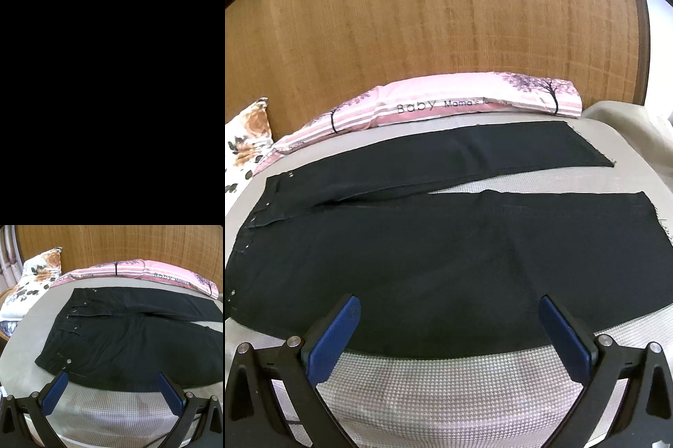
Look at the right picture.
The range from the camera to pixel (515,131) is 15.3 inches.
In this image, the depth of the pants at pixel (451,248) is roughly 8.7 inches.
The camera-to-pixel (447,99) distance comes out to 17.1 inches.
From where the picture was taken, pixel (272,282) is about 8.1 inches away.
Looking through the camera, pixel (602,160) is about 12.7 inches away.
